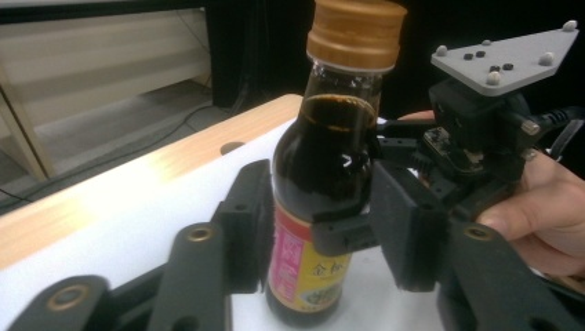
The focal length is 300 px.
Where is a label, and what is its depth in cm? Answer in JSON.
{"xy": [305, 273], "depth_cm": 19.7}
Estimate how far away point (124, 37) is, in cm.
134.1
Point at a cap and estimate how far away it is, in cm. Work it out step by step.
Pixel: (353, 35)
Endpoints: (313, 24), (398, 40)
Size in pixels = sqrt((398 - 313)^2 + (40 - 24)^2) = 86 px
Physical size ≈ 3.7 cm
Distance = focal length * physical size / size in pixels = 300 * 3.7 / 86 = 12.9 cm
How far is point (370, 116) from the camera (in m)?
0.145
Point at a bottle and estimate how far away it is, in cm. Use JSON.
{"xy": [326, 151], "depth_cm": 15.1}
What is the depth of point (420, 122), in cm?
21.7
